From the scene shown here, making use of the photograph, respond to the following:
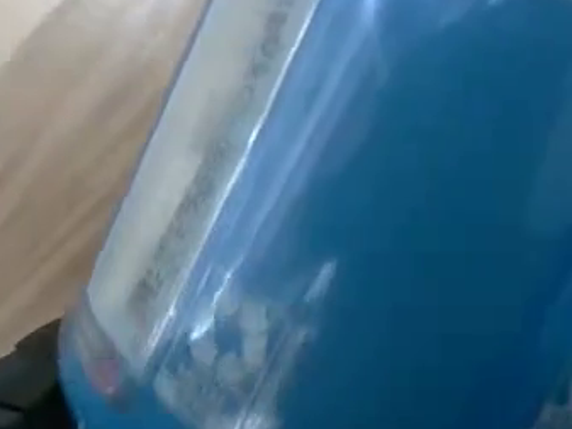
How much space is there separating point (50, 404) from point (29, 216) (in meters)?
0.049

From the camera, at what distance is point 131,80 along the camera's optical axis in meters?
0.098

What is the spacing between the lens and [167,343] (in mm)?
62

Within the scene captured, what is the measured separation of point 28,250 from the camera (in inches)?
4.03

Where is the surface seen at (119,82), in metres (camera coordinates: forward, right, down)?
(0.098, -0.030, -0.024)

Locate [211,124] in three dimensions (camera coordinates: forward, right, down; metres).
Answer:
(0.065, -0.009, -0.011)

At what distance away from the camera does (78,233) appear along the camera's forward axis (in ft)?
0.335

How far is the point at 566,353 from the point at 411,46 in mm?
36

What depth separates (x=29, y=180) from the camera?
0.100m

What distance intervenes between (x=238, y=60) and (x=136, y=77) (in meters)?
0.040

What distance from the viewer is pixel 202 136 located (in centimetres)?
6.6

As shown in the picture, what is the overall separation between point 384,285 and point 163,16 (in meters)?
0.066

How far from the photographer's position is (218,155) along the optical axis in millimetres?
64

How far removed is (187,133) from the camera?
0.068 metres

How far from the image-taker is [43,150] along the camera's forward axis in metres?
0.099

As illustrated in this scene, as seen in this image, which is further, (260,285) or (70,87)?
(70,87)

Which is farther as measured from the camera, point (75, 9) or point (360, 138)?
point (75, 9)

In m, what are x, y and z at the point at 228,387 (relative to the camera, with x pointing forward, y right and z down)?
(0.059, -0.006, 0.018)

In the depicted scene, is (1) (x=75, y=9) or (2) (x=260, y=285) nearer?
(2) (x=260, y=285)
